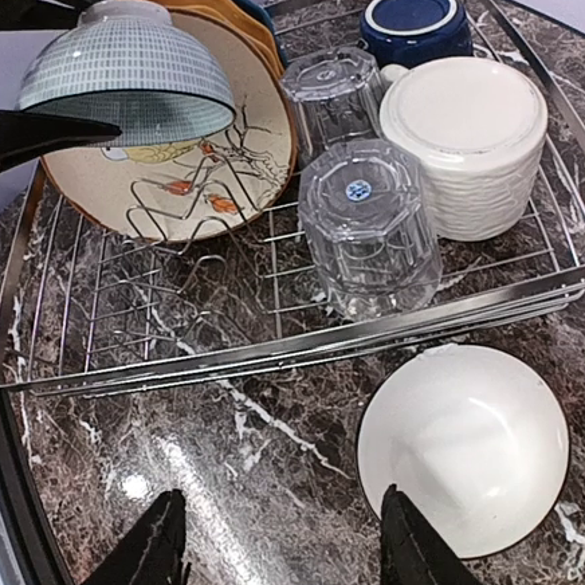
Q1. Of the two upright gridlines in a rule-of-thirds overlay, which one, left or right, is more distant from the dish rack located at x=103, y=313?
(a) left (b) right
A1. (b)

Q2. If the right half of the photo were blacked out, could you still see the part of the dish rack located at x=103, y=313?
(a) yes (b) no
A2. (a)

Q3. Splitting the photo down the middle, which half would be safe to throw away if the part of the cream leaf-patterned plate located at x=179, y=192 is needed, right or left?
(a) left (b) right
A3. (b)

